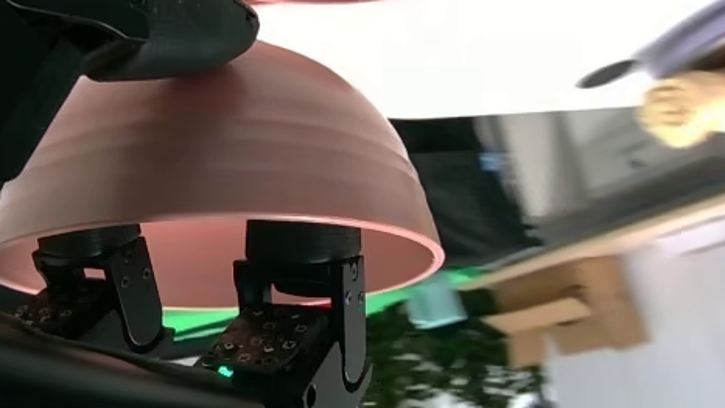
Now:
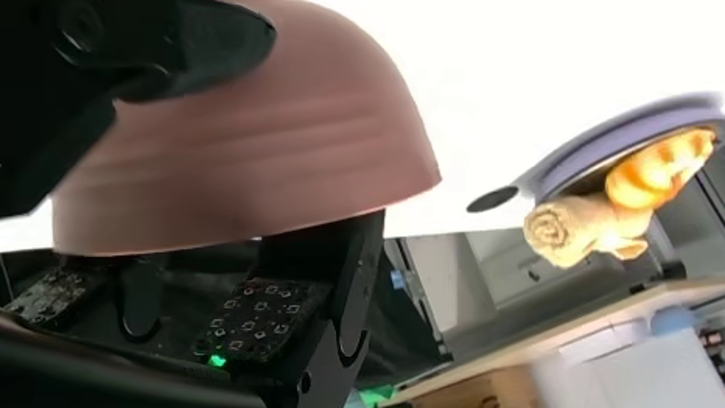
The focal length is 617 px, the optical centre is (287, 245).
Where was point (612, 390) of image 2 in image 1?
[709, 285]
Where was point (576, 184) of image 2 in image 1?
[704, 57]
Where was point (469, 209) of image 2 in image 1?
[578, 85]
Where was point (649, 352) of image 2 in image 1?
out of view
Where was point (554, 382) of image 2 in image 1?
[646, 274]
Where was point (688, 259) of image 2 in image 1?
out of view
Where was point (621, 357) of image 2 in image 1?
[724, 252]
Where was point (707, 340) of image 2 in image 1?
out of view
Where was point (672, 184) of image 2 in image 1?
out of view
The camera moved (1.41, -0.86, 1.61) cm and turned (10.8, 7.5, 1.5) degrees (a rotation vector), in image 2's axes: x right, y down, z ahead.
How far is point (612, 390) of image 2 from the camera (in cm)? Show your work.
Match in image 1: (709, 285)
Lens distortion: small
Without the rotation = (709, 285) rotated by (-10.8, -7.5, -1.5) degrees = (611, 387)
Shift in y = 387 - 390 = -3 px, too small to triangulate
Depth by eye ~ 191.5 cm
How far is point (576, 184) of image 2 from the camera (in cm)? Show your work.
Match in image 1: (704, 57)
Lens distortion: small
Without the rotation = (704, 57) rotated by (-10.8, -7.5, -1.5) degrees = (580, 179)
Shift in y = 179 - 184 = -5 px, too small to triangulate
Depth by eye ~ 60.4 cm
